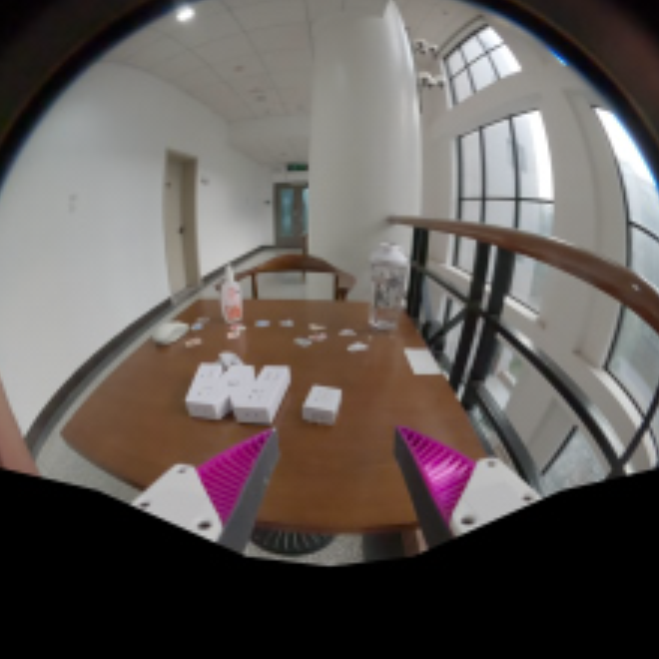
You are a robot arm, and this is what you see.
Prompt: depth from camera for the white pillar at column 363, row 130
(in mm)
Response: 1290 millimeters

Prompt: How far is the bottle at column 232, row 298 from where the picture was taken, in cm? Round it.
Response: 63 centimeters

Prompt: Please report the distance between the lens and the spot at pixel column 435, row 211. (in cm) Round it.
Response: 566 centimeters

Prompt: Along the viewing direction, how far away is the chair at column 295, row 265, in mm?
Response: 1335 millimeters

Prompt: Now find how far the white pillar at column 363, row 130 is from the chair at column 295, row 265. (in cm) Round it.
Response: 101 centimeters

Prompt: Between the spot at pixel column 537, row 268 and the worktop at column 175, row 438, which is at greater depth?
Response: The spot at pixel column 537, row 268

